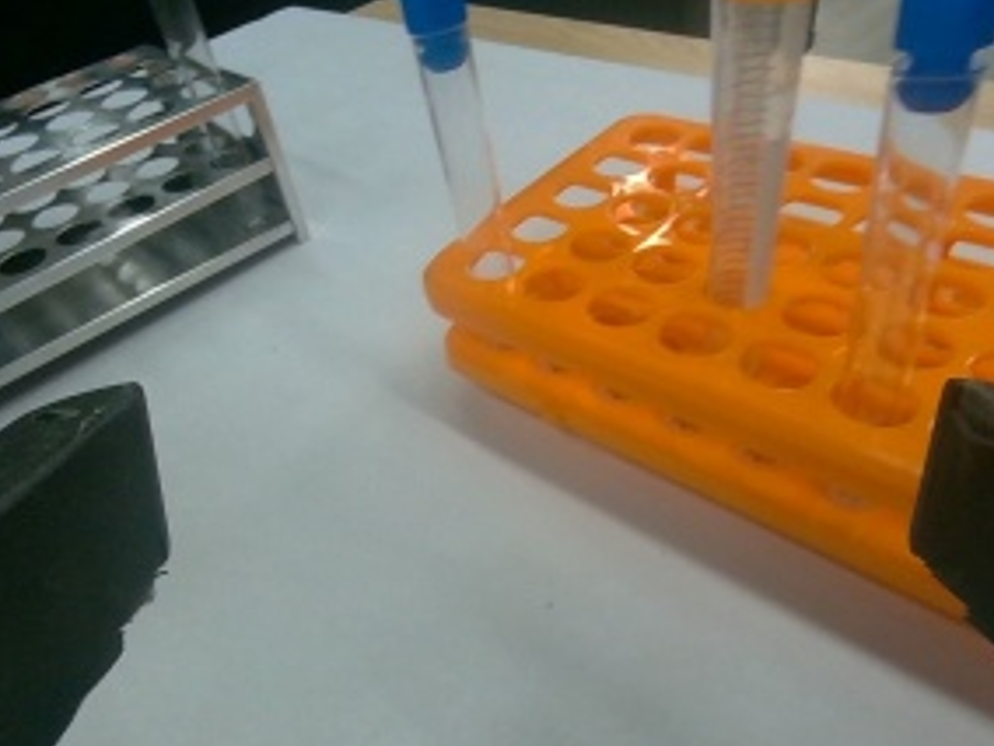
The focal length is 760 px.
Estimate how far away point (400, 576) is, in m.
0.21
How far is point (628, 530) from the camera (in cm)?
21.2
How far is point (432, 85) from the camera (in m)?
0.19
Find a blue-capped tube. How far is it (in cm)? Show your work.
Location: (908, 225)
Opposite edges: (872, 197), (951, 211)
Span in the image = √((951 - 872)² + (211 - 197)²) = 80 px
Real span ≈ 1.4 cm
Distance = focal length × real span / span in the image = 760 × 1.4 / 80 = 13.3 cm
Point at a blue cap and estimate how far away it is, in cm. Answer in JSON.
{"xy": [932, 29], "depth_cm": 12.4}
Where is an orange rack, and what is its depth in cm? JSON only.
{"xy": [680, 380], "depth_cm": 18.4}
